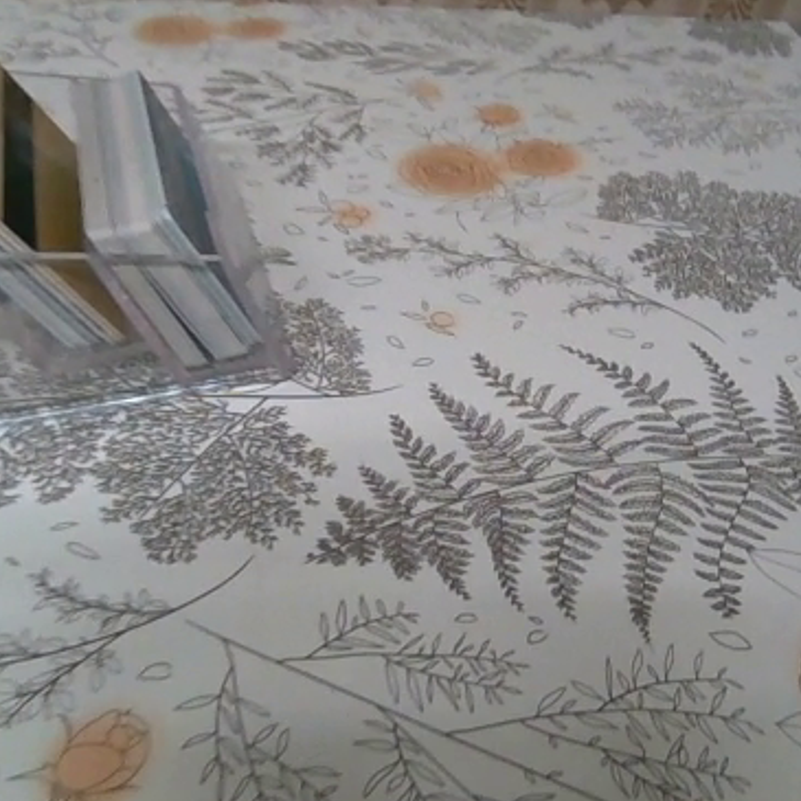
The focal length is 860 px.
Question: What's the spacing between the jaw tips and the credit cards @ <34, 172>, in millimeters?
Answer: I estimate 197 millimeters.

